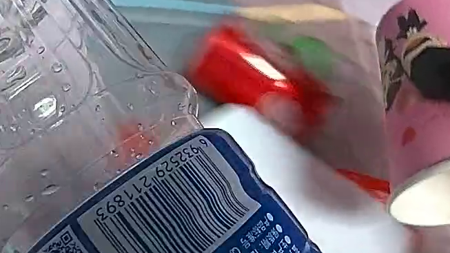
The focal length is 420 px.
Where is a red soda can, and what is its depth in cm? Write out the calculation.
Pixel: (233, 67)
Edge pixels: (198, 49), (327, 113)
Size in pixels = √((327 − 198)² + (113 − 49)²) = 144 px
Real size ≈ 9.2 cm
Depth = focal length × real size ÷ size in pixels = 420 × 9.2 ÷ 144 = 26.8 cm
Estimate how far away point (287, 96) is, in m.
0.254
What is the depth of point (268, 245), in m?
0.084
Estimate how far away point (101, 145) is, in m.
0.098
